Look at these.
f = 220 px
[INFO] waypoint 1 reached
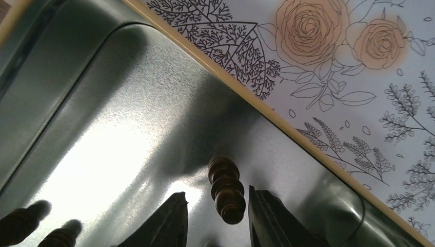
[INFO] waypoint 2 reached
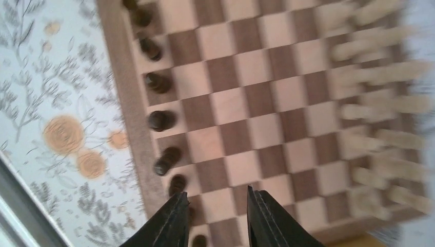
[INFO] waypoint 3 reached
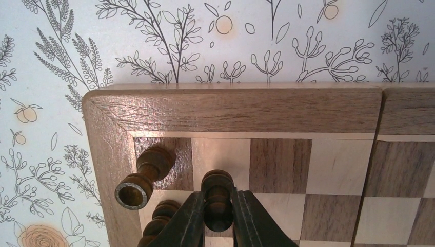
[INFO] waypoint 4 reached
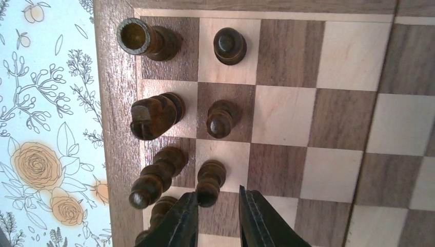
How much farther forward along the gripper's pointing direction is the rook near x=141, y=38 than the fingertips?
2cm.
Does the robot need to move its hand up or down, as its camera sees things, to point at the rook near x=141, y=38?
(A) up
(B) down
A
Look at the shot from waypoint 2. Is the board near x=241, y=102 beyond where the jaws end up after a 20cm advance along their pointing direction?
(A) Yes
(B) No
B
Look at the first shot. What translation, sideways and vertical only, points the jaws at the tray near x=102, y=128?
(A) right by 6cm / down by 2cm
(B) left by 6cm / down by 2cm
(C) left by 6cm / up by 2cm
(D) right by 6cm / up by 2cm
C
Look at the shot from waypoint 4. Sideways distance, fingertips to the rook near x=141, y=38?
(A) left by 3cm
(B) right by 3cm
A
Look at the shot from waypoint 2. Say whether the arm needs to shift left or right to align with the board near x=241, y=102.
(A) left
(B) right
B
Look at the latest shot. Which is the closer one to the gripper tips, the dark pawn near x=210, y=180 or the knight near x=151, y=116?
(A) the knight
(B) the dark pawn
B
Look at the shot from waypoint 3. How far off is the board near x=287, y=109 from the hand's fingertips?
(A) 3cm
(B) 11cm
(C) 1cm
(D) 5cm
D
